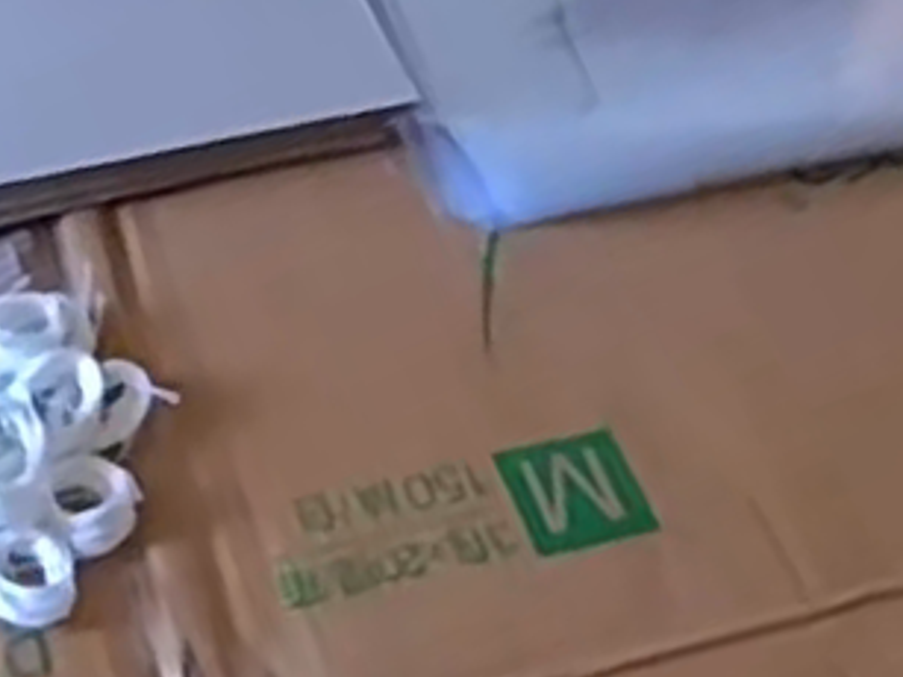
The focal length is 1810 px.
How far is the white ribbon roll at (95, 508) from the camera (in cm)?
45.5
